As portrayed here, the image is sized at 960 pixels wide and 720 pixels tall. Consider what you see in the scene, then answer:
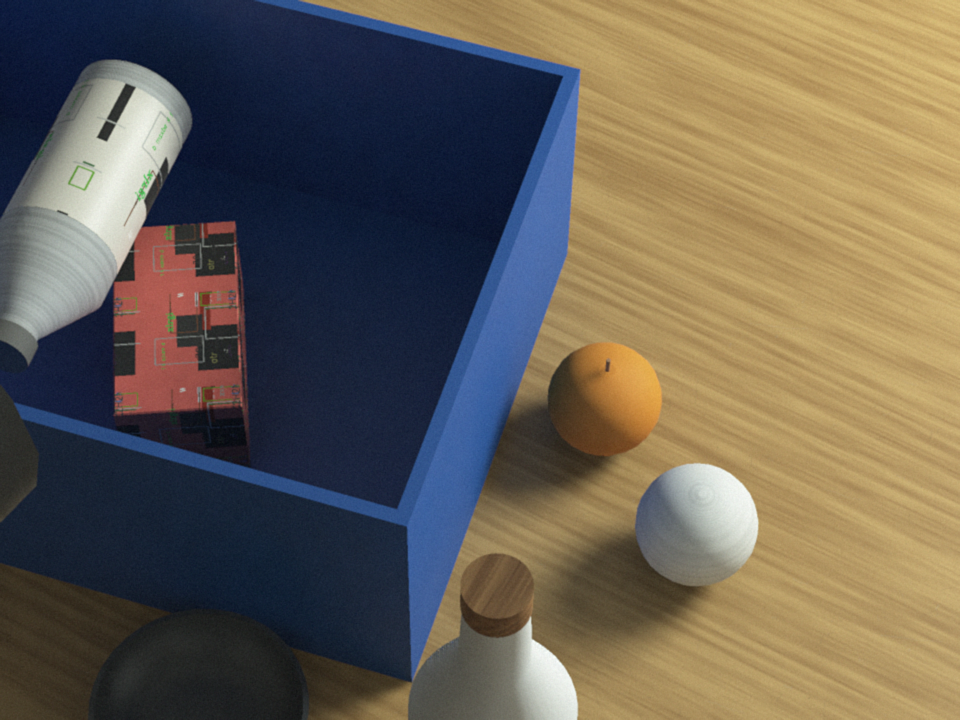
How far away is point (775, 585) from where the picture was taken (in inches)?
50.74

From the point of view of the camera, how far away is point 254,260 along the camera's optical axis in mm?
1404

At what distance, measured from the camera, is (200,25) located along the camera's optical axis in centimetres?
132.9

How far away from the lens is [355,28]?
1.290m

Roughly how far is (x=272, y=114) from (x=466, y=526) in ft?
0.903

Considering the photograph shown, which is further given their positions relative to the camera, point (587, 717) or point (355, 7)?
point (355, 7)

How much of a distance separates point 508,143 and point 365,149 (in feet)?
0.314

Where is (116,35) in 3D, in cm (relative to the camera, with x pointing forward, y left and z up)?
(136.1, 21.2, 18.9)

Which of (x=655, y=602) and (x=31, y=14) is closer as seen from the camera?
(x=655, y=602)

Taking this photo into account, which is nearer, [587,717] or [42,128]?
[587,717]

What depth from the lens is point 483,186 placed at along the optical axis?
4.499 ft

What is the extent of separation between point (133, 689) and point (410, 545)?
0.202 m

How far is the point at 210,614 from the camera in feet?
4.094

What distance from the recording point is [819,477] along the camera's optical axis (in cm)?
132.7

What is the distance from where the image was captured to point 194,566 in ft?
3.999

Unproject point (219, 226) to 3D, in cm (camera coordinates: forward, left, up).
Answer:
(133.5, 14.9, 7.6)

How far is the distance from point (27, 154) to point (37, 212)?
204mm
